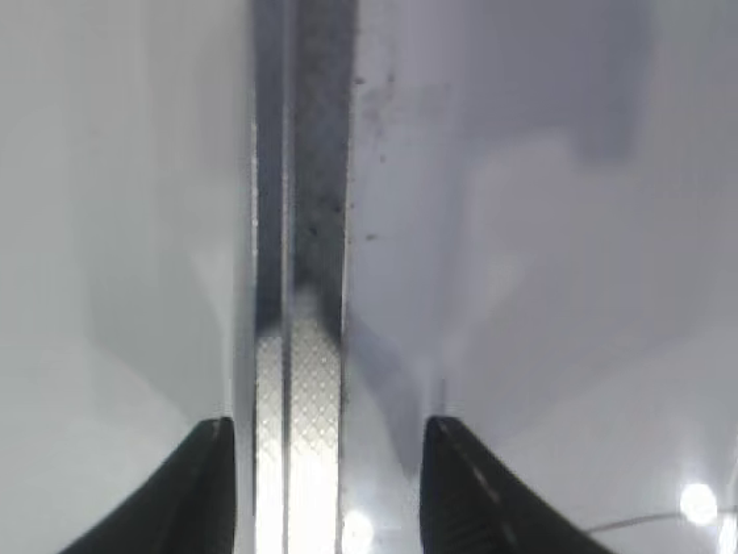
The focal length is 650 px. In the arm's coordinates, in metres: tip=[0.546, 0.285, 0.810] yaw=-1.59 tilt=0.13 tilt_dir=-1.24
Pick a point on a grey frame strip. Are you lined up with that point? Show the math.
Grey frame strip: at (297, 434)
Where the gripper would land: (326, 450)
Gap right in the picture ≈ -0.005 m
Gap up in the picture ≈ 0.004 m
Picture right, in the arm's axes = (cos(yaw), sin(yaw)) = (cos(-1.59), sin(-1.59)) = (-0.019, -1.000)
Picture up, in the arm's axes = (-sin(yaw), cos(yaw)) = (1.000, -0.019)
Move = gap right * picture right + gap up * picture up = -0.005 * (-0.019, -1.000) + 0.004 * (1.000, -0.019) = (0.004, 0.005) m
New position = tip + move = (0.546, 0.285) + (0.004, 0.005) = (0.550, 0.290) m
Length of the move = sqrt(0.004^2 + 0.005^2) = 0.006 m
Lined up (within 0.02 m)? 0.006 < 0.02, so yes
